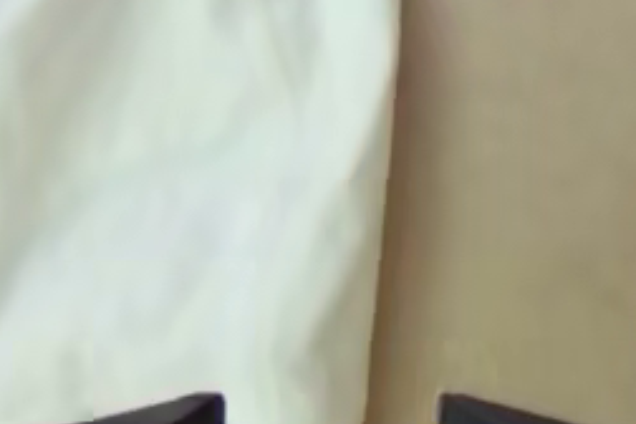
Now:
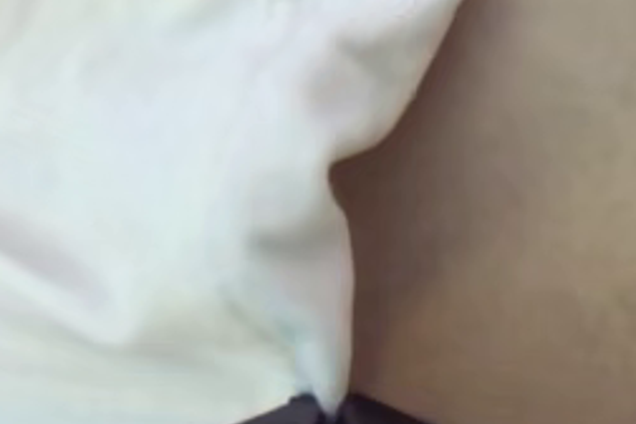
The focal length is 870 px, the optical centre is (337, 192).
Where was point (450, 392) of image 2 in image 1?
[458, 358]
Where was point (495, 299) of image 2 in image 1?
[477, 290]
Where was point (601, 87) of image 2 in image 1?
[526, 135]
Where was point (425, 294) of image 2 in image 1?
[430, 295]
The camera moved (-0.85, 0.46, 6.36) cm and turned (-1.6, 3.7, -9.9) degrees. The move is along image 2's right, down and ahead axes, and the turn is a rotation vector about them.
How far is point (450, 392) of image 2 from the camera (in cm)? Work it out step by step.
Same point in image 1: (458, 358)
Lens distortion: small
Without the rotation = (458, 358) rotated by (1.6, -3.7, 9.9) degrees = (373, 345)
Parallax in x = 373 - 450 = -77 px
Pixels from centre = 373 - 337 = 36 px
Depth = (focal length * move right - pixels from centre * move ahead) / parallax = (870 * (-0.85) - 36 * 6.36) / (-77) = (-739.5 - 228.96) / (-77) = -968.46 / (-77) = 12.6 cm
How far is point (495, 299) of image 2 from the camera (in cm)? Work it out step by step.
Same point in image 1: (477, 290)
Lens distortion: small
Without the rotation = (477, 290) rotated by (1.6, -3.7, 9.9) degrees = (403, 282)
Parallax in x = 403 - 495 = -92 px
Pixels from centre = 403 - 337 = 66 px
Depth = (focal length * move right - pixels from centre * move ahead) / parallax = (870 * (-0.85) - 66 * 6.36) / (-92) = (-739.5 - 419.76) / (-92) = -1159.26 / (-92) = 12.6 cm
